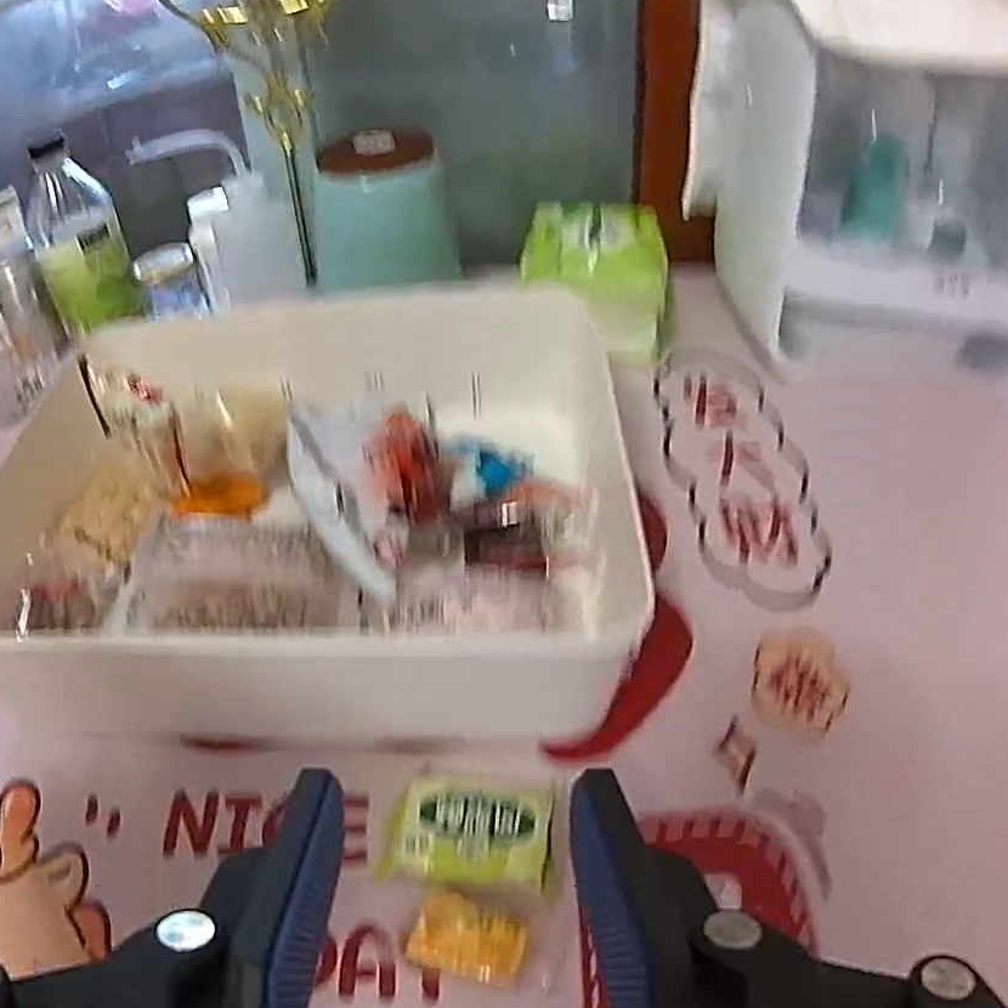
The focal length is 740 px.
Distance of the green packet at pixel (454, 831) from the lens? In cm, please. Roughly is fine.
It's about 27cm away.

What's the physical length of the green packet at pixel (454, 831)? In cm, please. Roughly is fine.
About 6cm, I think.

